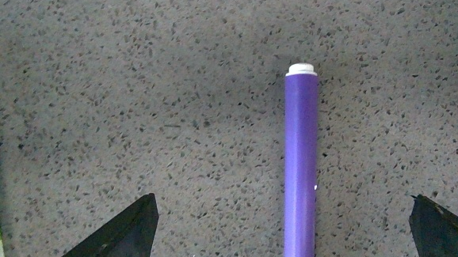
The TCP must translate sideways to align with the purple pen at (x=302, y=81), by 15 mm right.
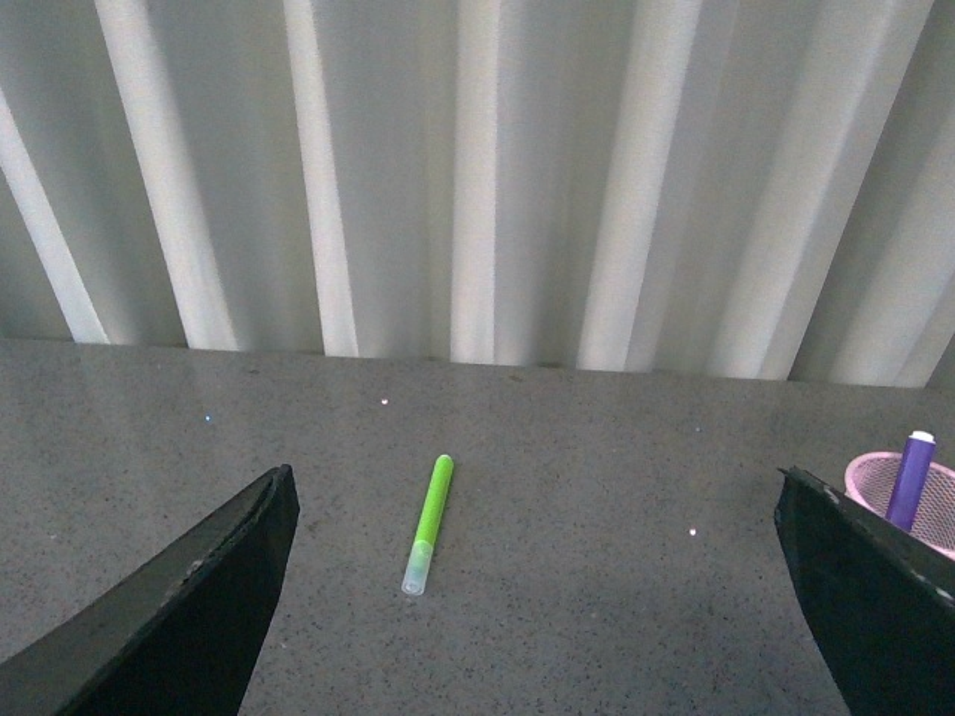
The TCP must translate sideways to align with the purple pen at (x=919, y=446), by 291 mm right.
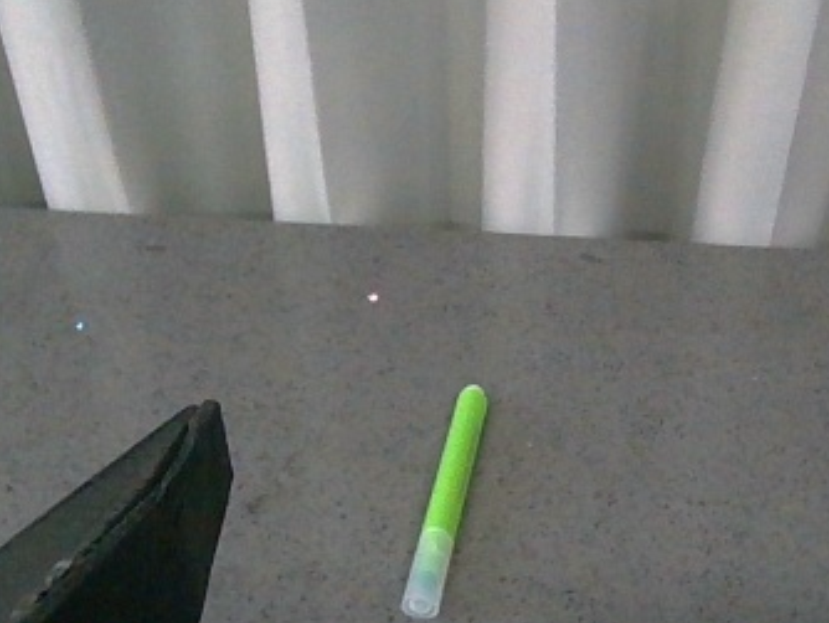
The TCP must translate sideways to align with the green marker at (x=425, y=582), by 52 mm left.
